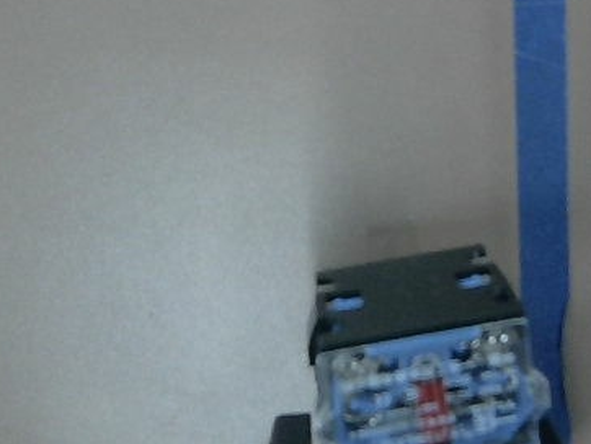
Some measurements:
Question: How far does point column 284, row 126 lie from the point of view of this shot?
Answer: Its depth is about 156mm.

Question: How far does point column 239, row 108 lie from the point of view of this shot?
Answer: Its depth is about 157mm.

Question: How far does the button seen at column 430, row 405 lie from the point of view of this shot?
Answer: Its depth is about 121mm.

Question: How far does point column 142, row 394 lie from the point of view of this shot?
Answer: Its depth is about 176mm.

